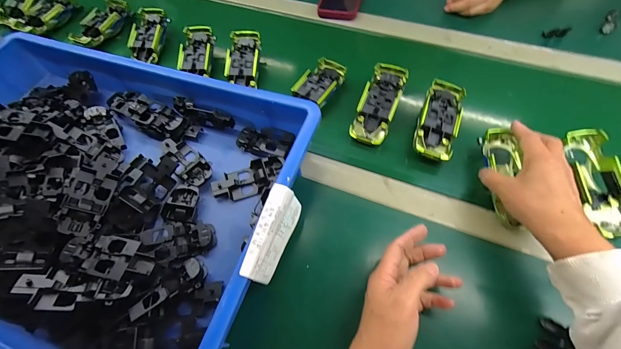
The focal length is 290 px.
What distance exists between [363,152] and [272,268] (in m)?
0.23

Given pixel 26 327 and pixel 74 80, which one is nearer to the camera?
pixel 26 327

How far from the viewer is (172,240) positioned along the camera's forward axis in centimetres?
34.2

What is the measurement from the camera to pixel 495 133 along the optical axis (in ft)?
1.30

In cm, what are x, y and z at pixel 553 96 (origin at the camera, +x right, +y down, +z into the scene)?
(54.5, -17.6, 64.5)

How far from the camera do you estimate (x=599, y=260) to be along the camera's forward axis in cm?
23.6

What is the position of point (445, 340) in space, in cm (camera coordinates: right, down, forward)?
(18.0, 22.1, 38.2)

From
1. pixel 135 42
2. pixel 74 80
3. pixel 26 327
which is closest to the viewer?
pixel 26 327

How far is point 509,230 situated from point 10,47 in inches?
32.85

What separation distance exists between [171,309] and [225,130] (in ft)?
0.83

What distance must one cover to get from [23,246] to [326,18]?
1.971ft

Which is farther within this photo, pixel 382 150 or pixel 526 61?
pixel 526 61

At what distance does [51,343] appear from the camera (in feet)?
0.95

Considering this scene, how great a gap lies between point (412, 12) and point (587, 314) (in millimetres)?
581

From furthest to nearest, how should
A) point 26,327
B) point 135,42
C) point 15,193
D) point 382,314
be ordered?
point 135,42, point 15,193, point 26,327, point 382,314

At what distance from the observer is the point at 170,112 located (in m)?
0.44

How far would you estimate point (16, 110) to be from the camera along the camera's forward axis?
1.302ft

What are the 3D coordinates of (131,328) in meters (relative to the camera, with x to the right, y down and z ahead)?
(-0.177, 0.152, 0.284)

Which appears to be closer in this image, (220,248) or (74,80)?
(220,248)

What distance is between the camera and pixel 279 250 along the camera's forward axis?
1.081 feet

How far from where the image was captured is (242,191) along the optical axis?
39.2 cm

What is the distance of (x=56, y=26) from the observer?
0.63 meters

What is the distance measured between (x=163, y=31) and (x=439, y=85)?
1.729ft
